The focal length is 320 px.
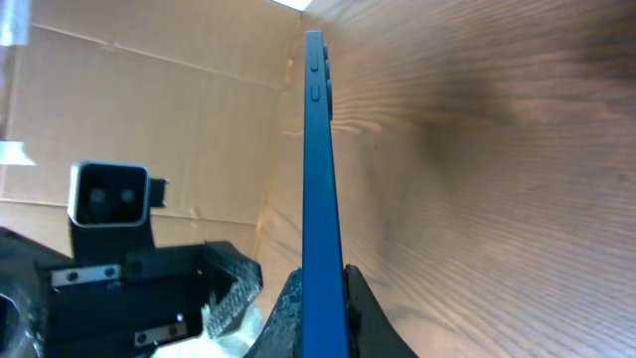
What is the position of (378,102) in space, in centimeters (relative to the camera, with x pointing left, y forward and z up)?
(-8.7, 44.5, 10.3)

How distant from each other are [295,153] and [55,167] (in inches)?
21.04

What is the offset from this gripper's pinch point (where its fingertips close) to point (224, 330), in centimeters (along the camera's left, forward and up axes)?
(5.8, 11.1, -6.3)

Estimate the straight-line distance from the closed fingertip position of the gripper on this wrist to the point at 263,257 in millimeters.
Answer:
759

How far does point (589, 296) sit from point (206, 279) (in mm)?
248

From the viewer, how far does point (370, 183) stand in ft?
1.42

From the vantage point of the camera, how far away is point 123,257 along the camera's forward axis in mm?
212

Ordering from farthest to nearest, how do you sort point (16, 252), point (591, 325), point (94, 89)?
point (94, 89) > point (16, 252) > point (591, 325)

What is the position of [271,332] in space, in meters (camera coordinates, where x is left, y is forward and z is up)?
(0.008, 0.063, -0.030)

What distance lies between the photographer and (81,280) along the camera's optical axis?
19.4 centimetres

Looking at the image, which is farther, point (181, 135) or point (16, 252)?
point (181, 135)

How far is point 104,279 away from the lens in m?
0.20

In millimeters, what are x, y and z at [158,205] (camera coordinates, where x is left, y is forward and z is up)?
(116, 237, -21)

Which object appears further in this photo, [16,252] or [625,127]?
[16,252]

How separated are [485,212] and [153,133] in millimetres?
739

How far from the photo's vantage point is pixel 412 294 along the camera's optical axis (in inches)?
12.88

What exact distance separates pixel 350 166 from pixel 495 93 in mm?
242

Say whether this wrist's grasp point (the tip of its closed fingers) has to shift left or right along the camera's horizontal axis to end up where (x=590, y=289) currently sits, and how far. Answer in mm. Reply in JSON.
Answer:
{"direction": "right", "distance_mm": 167}

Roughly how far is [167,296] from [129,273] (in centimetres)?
3.2

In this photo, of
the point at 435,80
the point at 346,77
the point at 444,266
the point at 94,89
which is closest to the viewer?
the point at 444,266

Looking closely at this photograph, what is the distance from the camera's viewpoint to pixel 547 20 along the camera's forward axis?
0.798ft

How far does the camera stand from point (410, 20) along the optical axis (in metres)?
0.40

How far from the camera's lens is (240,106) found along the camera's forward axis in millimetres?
831

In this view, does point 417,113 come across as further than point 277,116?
No

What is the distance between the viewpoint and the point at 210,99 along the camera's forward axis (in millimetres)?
803

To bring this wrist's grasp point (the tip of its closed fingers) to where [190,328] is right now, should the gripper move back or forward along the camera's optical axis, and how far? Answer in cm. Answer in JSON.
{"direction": "forward", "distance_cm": 13.3}

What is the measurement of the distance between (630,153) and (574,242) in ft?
0.20
